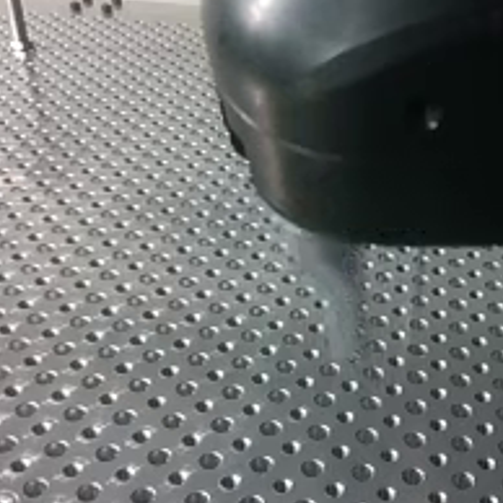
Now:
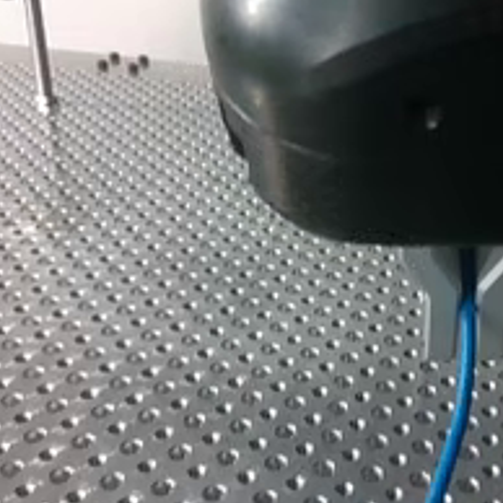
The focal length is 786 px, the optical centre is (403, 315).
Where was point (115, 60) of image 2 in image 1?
[88, 1]
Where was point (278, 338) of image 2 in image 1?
[273, 278]
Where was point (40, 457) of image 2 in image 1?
[53, 397]
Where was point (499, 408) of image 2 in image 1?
[488, 338]
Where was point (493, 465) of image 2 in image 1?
[485, 391]
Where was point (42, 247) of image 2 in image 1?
[33, 195]
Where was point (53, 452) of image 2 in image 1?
[65, 392]
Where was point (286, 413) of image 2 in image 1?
[285, 349]
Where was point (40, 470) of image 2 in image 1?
[54, 409]
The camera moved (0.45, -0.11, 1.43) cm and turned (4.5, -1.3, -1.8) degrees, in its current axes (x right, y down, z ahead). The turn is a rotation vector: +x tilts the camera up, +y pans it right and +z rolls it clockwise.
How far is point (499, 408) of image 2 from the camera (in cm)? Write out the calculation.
In image 1: (488, 338)
Lens distortion: small
Corrected for the turn = (488, 338) rotated by (-4.5, 1.3, 1.8) degrees = (505, 403)
Shift in x = 505 - 499 = 6 px, too small to triangulate
Depth by eye: about 36.9 cm
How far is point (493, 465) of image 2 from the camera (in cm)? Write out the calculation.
In image 1: (485, 391)
Lens distortion: small
Corrected for the turn = (485, 391) rotated by (-4.5, 1.3, 1.8) degrees = (501, 457)
Shift in x = 501 - 493 = 8 px, too small to triangulate
Depth by eye: about 33.6 cm
